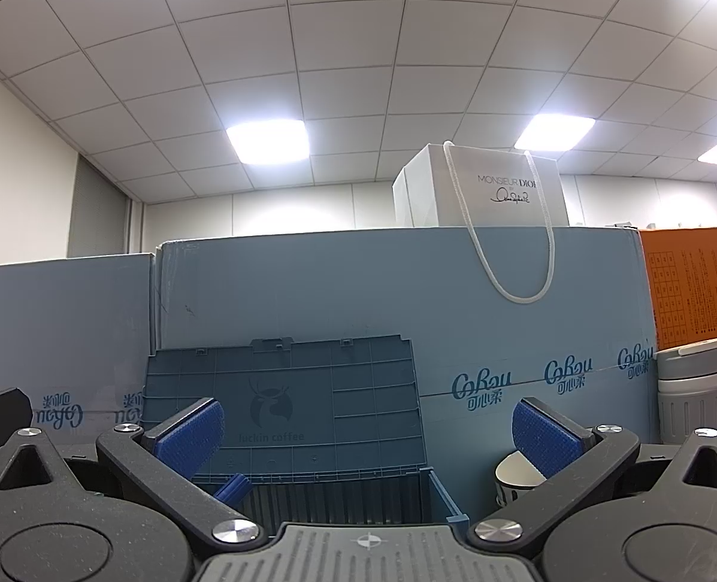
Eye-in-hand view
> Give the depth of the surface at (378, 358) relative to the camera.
31.9 centimeters
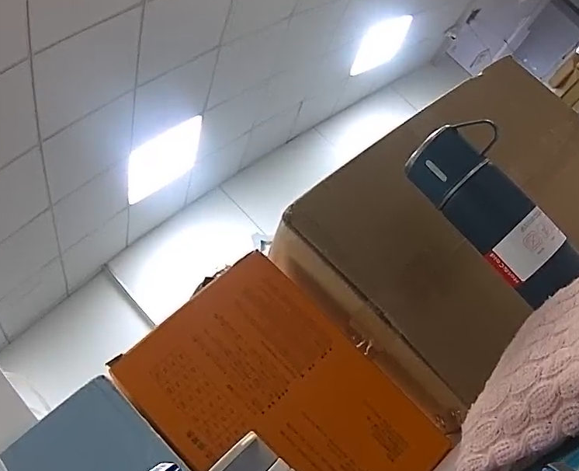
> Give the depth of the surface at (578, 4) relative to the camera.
559.6 centimeters
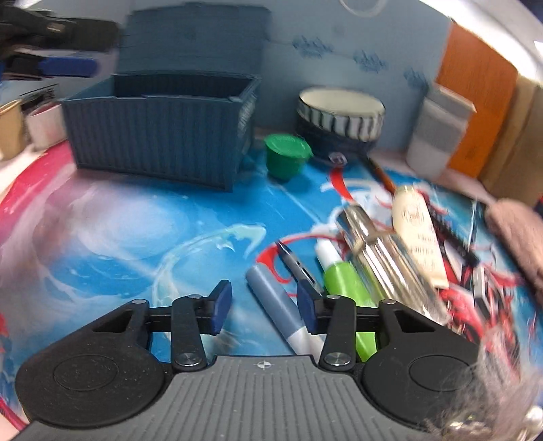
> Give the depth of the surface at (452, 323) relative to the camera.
16.4 centimeters
